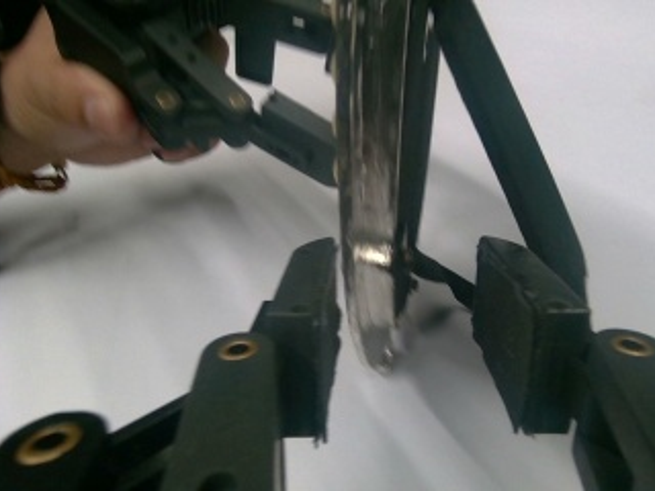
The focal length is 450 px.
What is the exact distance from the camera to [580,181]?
213 millimetres

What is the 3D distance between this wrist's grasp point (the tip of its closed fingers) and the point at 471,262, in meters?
0.10

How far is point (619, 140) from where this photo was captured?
225mm

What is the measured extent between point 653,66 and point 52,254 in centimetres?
39.1

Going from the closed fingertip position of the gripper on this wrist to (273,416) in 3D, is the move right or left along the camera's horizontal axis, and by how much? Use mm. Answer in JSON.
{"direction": "left", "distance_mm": 26}

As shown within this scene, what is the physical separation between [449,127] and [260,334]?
23.0cm

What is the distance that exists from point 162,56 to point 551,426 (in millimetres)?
169

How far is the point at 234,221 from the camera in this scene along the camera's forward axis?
26.0 cm

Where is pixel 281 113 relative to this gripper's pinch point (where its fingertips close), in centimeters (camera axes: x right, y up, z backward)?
(-3.6, 5.6, -5.9)

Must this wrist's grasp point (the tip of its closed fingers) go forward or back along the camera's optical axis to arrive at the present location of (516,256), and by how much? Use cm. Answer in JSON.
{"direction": "back", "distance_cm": 2.4}

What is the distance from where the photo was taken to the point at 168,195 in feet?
0.97

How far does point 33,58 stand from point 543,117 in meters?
0.26

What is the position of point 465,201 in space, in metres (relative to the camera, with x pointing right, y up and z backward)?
(0.071, 0.023, -0.223)

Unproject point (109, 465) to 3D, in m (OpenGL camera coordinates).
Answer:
(-0.028, -0.029, -0.061)

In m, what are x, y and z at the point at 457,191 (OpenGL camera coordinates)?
(0.069, 0.029, -0.230)

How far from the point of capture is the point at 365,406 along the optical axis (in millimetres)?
164

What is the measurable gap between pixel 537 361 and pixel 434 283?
0.12 m

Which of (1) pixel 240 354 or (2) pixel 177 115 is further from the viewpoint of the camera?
(2) pixel 177 115

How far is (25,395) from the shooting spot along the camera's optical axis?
211mm

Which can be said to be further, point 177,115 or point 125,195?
point 125,195

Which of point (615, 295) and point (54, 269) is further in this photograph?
point (54, 269)

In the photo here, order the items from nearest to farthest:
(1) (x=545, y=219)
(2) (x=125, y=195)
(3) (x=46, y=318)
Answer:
(1) (x=545, y=219), (3) (x=46, y=318), (2) (x=125, y=195)

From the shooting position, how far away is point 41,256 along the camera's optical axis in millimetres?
283

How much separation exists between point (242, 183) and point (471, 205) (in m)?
0.14

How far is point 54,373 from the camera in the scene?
0.22 metres

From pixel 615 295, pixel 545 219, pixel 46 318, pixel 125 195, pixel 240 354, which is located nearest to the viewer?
pixel 240 354

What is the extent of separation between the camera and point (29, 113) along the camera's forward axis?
205 mm
